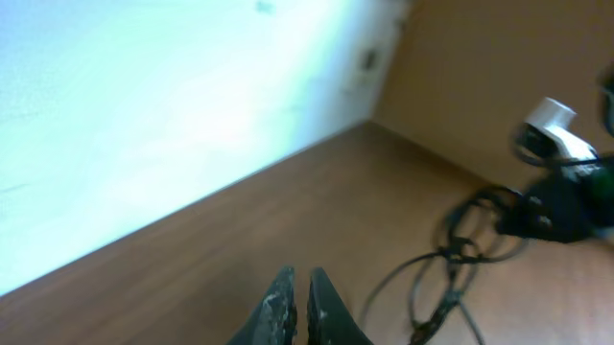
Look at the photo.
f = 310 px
How far is the spot at pixel (154, 73) from where the picture was taken?
0.389 metres
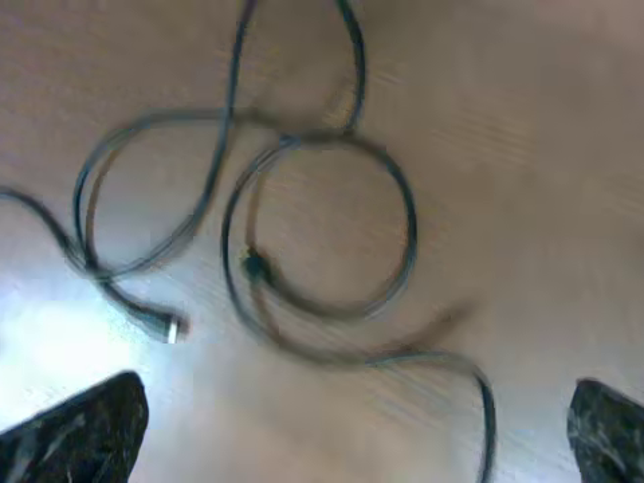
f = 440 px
How far is the spot at pixel (505, 61) from where the picture was taken?
0.270 metres
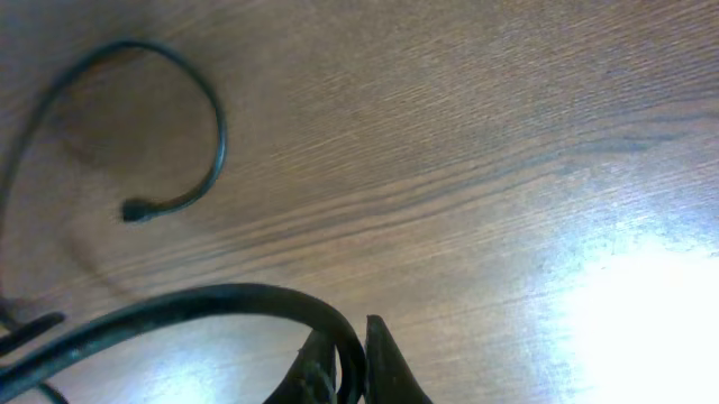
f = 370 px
How far is the spot at pixel (683, 129) from where the picture was taken?
0.209 metres
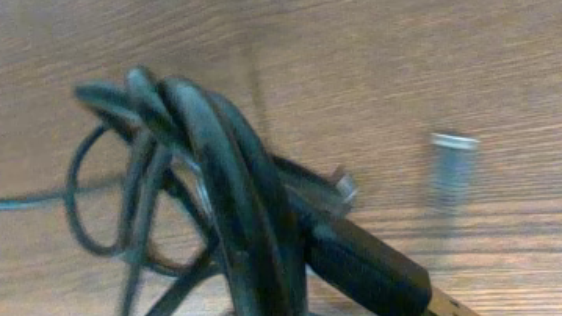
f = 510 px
How far is the spot at pixel (365, 100) from where the picture was taken?
0.313 metres
